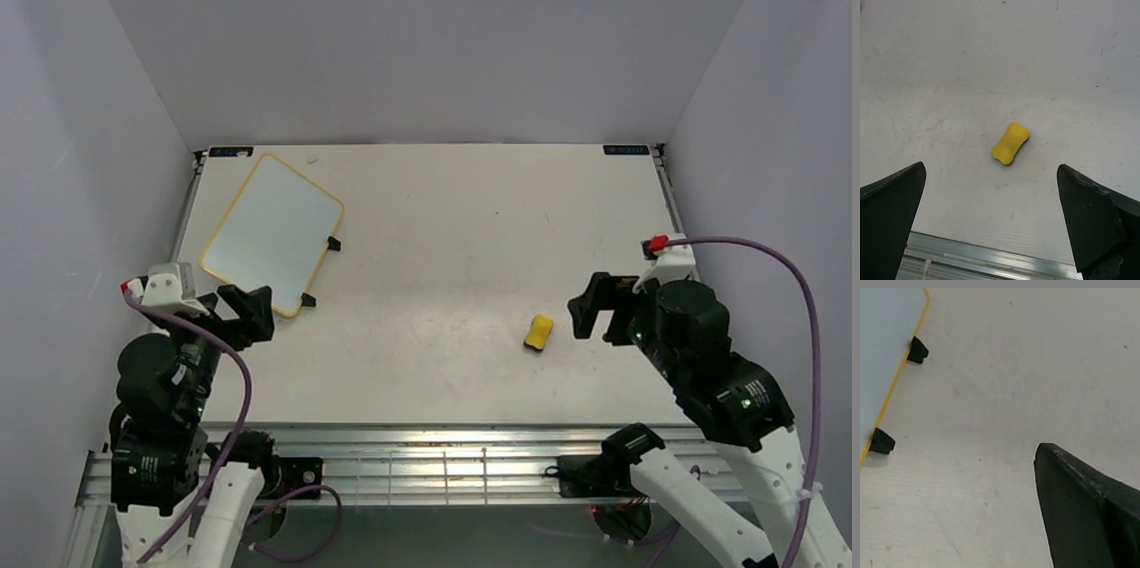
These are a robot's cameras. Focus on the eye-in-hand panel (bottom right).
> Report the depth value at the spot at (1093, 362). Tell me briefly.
Estimated at 27.0 inches.
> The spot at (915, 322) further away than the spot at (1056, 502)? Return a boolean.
true
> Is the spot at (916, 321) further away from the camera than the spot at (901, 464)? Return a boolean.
true
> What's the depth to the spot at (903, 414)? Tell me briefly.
Maybe 20.0 inches.
